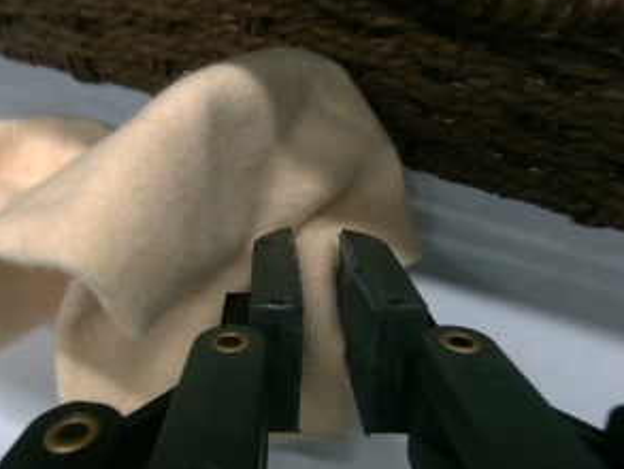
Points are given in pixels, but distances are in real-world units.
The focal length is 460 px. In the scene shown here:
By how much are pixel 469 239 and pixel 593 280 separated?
0.109 ft

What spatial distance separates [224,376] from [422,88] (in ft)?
0.268

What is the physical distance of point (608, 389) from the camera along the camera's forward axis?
0.376 feet

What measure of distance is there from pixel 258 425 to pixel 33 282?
0.201 ft

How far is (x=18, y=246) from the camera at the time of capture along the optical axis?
0.232 feet

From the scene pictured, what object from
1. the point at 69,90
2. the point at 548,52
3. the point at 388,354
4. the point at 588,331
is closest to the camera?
the point at 388,354

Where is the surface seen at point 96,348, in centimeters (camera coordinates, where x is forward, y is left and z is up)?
(8.6, 4.2, -2.2)

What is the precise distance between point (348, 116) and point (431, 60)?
0.023 metres

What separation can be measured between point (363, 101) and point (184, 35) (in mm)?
52

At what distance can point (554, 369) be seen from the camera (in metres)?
0.116

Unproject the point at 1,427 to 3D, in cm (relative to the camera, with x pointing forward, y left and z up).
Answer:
(9.6, 6.9, -4.3)

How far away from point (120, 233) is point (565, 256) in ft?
0.378

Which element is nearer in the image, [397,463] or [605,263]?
[397,463]

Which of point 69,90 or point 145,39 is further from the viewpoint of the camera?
point 69,90

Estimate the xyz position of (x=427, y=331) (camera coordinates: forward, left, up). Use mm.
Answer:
(73, -18, -15)

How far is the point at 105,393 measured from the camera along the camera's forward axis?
8.5 centimetres

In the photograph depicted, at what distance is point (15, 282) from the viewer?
0.277ft

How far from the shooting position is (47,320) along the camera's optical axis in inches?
3.65

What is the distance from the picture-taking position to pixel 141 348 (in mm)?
88

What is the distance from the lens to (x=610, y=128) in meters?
0.106

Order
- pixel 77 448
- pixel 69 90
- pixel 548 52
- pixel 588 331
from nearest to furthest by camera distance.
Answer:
1. pixel 77 448
2. pixel 548 52
3. pixel 588 331
4. pixel 69 90

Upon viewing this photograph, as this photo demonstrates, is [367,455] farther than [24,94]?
No

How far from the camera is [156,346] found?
0.089 m
